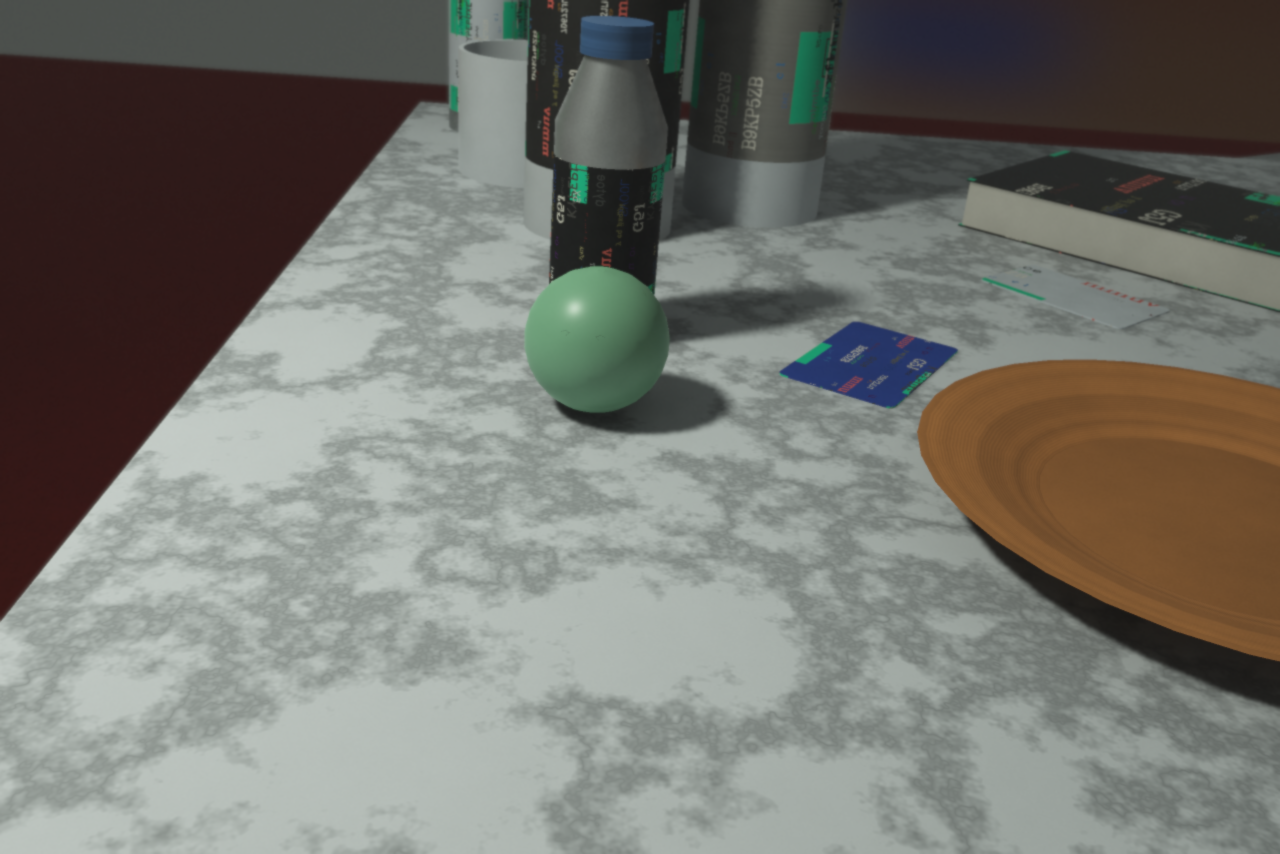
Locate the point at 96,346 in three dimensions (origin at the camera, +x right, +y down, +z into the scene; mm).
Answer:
(-1074, -159, 2272)

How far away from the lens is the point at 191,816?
10.11 inches

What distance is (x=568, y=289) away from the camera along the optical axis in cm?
43.0

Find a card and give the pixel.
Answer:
(870, 364)

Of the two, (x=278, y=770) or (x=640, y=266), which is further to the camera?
(x=640, y=266)

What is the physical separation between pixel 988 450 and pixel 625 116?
0.647ft

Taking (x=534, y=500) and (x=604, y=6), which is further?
(x=604, y=6)

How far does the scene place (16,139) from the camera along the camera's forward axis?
364.7 cm

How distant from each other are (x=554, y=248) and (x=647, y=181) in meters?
0.05

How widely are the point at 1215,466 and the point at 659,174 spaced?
25.2cm

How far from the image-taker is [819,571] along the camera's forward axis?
0.36 m

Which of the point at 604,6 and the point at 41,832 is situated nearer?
the point at 41,832

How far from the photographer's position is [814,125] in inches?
27.26

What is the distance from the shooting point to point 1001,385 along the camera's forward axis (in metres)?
0.47

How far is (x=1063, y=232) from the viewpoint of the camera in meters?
0.70

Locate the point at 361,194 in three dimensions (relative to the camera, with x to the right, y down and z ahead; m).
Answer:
(-0.172, -0.144, 0.711)

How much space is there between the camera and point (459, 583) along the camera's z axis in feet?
1.13

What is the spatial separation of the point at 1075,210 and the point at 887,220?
0.375 ft
